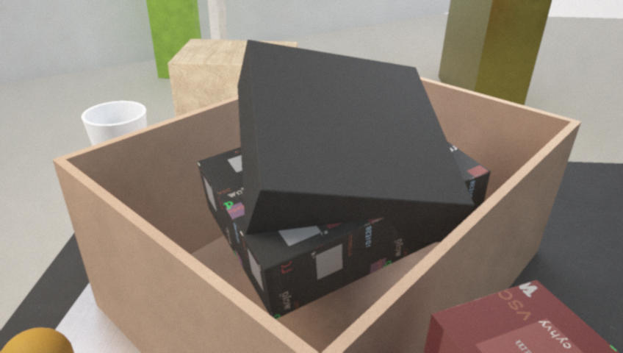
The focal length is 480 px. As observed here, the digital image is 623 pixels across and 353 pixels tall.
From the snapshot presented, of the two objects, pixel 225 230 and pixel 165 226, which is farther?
pixel 165 226

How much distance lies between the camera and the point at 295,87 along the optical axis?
393 millimetres

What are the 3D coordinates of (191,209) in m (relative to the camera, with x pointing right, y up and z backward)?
(-0.133, -0.037, -0.527)

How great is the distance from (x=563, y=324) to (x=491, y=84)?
2.213 meters

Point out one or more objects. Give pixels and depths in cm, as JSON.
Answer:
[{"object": "box", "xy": [343, 145], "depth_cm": 36.4}]

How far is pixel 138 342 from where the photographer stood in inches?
16.97

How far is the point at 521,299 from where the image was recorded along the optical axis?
23.9cm

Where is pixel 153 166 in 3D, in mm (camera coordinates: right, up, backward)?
(-156, 10, -468)

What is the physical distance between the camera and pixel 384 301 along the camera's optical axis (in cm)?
26.8

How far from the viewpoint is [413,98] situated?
431 mm

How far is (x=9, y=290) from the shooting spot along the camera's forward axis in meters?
1.379

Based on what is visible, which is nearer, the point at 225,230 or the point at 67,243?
the point at 225,230

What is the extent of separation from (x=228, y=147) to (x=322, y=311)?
20.5 centimetres

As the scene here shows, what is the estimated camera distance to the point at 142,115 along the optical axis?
62.1cm

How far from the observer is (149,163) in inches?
18.25

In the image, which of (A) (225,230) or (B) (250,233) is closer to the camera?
(B) (250,233)

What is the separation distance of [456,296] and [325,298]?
167 mm

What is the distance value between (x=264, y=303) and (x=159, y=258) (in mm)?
92
